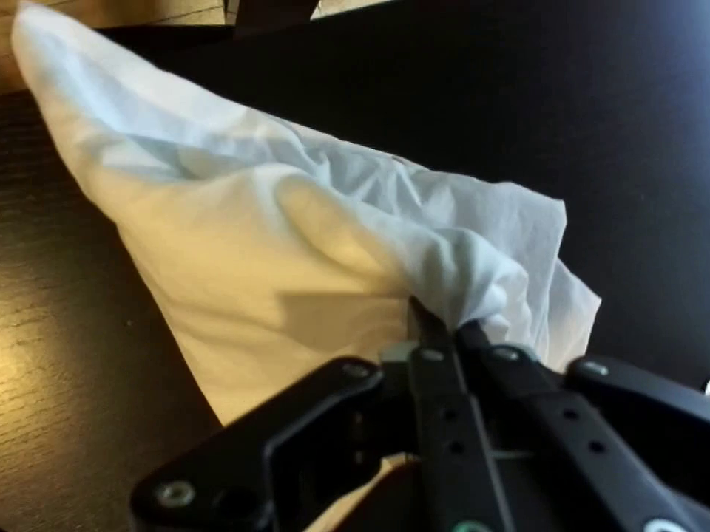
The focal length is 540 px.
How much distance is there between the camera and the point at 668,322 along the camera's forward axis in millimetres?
401

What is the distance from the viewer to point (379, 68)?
1.094ft

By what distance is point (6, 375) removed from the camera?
11.18 inches

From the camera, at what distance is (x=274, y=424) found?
0.335 ft

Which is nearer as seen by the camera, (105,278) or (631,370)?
(631,370)

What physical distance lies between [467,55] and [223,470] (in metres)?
0.323

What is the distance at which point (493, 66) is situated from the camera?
355mm

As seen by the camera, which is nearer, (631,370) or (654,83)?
(631,370)

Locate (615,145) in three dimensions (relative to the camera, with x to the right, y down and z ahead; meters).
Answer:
(0.181, -0.084, 0.382)

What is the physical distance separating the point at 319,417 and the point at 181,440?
23.6cm

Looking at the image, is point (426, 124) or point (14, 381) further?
point (426, 124)

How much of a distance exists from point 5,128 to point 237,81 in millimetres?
124

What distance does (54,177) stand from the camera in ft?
0.944

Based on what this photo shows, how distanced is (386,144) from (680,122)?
225 millimetres

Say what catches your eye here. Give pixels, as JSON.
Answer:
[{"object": "cloth", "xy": [222, 250]}]

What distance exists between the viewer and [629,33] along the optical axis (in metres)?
0.381

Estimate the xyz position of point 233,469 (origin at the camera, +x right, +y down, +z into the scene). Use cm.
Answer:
(-2.0, 3.4, 9.0)

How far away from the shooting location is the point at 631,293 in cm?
39.1
